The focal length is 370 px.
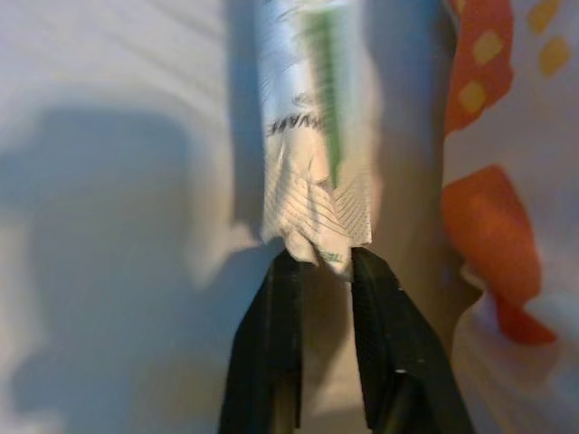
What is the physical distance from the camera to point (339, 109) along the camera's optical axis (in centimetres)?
11.2

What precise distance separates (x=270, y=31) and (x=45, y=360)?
0.098 meters

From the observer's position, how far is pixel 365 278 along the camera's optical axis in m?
0.080

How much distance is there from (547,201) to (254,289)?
65 millimetres

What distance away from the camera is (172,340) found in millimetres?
88

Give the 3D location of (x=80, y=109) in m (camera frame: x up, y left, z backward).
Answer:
(0.027, 0.055, -0.096)

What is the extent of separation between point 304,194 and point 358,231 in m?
0.028

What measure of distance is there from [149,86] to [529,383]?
0.386ft

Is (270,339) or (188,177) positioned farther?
(188,177)

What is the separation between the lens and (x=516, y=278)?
0.262 feet

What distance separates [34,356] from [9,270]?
21 mm

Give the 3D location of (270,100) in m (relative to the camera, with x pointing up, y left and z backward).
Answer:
(0.028, 0.005, -0.092)

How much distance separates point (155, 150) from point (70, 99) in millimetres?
25

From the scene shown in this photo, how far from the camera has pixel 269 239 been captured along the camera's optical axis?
8.7 cm

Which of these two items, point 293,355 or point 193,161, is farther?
point 193,161

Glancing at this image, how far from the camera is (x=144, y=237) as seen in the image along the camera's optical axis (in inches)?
3.70

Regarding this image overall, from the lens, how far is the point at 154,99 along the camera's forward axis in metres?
0.102

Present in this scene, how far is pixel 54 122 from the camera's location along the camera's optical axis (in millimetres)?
94

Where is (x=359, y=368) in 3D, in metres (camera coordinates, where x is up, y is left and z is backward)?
(-0.033, -0.015, -0.078)

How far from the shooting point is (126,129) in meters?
0.099
